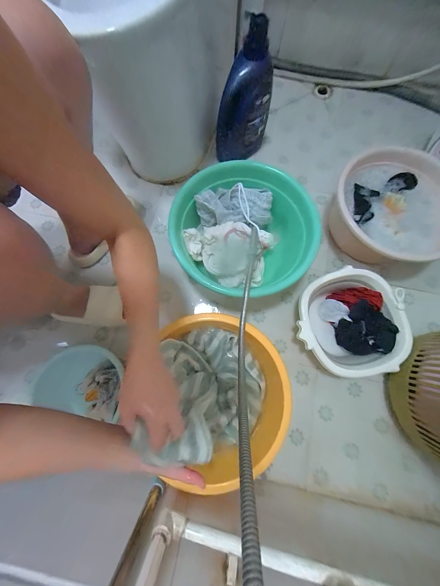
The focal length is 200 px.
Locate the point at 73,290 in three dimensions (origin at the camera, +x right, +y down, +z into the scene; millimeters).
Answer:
(-393, -6, 527)

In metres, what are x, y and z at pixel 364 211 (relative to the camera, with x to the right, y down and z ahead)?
(0.424, -0.240, 0.575)

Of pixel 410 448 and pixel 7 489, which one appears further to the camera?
pixel 410 448

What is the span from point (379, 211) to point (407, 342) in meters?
0.37

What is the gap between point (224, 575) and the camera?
0.912 ft

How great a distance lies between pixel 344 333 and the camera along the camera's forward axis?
54.5cm

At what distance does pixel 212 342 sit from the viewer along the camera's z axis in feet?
1.62

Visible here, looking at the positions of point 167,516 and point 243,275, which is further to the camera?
point 243,275

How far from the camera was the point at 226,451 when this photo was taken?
0.49 metres

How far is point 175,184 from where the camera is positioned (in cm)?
68.0

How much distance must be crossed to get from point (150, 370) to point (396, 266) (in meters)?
0.77

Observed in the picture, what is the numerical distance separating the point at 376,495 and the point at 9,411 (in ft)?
2.57

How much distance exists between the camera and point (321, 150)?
2.756ft

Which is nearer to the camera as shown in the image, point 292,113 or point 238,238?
point 238,238

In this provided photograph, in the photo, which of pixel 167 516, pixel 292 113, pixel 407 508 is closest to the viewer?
pixel 167 516

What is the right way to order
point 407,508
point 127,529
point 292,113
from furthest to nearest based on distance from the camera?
point 292,113 → point 407,508 → point 127,529

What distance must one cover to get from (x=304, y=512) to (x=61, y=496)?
0.49 meters

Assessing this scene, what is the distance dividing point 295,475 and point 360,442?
0.19 metres

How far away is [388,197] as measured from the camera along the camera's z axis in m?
0.59

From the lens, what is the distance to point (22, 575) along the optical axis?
0.778 ft

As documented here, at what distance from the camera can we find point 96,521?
33.2 centimetres

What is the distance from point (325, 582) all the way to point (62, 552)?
1.245 feet

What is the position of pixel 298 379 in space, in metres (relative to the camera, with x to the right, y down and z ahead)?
(0.223, 0.246, 0.558)
